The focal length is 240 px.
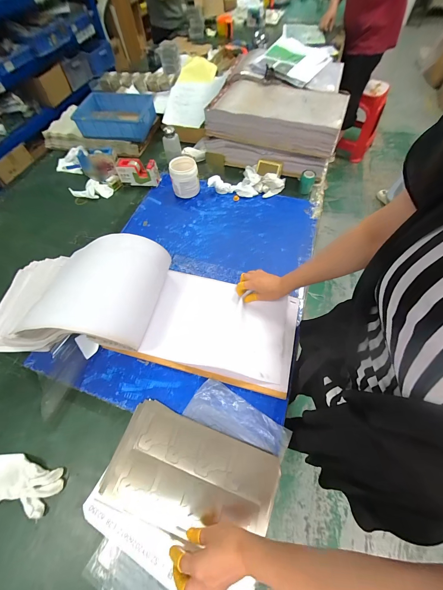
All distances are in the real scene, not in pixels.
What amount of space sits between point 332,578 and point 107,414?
47.2 cm

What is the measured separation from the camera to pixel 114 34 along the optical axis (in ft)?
6.17

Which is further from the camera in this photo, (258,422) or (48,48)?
(48,48)

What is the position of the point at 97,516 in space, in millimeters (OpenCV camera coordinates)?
(-232, 414, 448)

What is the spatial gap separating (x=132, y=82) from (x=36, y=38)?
3.547ft

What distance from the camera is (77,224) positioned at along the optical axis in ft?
2.69

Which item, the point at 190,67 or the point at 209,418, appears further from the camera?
the point at 190,67

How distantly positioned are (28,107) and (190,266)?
1920 mm

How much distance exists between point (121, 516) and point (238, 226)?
2.575 ft

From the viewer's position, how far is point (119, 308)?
597 millimetres

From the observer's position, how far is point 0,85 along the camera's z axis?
145.7 cm

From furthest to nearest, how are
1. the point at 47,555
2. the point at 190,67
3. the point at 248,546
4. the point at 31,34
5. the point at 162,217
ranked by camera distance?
the point at 31,34
the point at 190,67
the point at 162,217
the point at 47,555
the point at 248,546

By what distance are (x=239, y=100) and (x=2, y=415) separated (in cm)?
116.6

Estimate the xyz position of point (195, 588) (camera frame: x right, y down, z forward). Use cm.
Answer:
(-3.8, 41.9, 34.2)

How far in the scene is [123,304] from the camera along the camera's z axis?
23.69 inches

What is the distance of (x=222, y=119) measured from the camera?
2.720 feet

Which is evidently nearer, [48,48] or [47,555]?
[47,555]

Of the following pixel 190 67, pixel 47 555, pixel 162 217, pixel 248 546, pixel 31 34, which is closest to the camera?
pixel 248 546

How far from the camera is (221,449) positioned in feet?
1.61

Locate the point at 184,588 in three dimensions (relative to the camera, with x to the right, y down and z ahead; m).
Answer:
(-0.054, 0.429, 0.349)

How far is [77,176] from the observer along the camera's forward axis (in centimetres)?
93.9

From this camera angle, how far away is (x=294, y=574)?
0.927ft

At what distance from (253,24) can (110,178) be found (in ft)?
6.22
